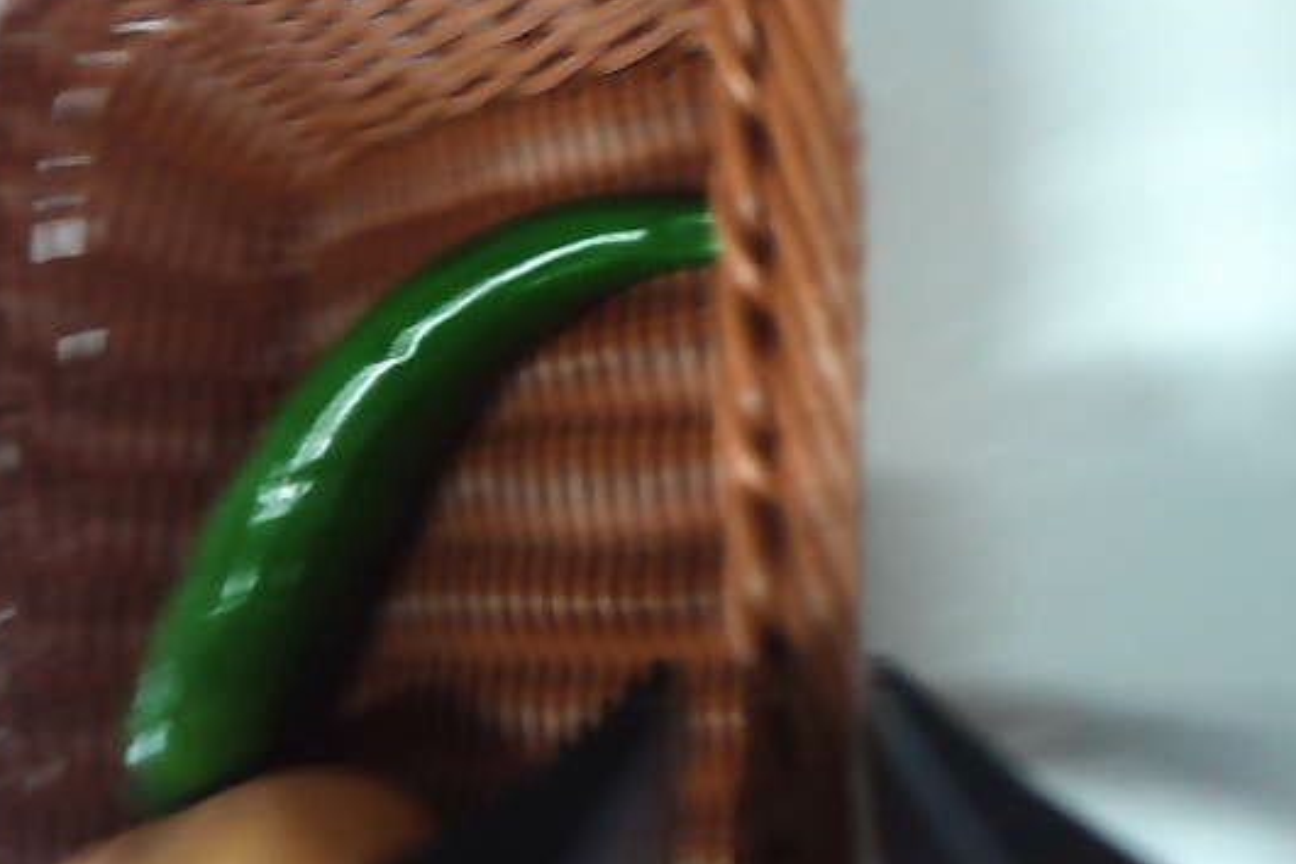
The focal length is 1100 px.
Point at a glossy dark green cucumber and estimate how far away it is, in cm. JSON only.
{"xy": [306, 525], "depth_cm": 20.3}
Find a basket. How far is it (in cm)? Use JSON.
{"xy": [257, 98], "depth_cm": 23.1}
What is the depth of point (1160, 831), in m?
0.165
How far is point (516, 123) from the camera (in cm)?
22.5
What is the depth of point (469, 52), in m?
0.210
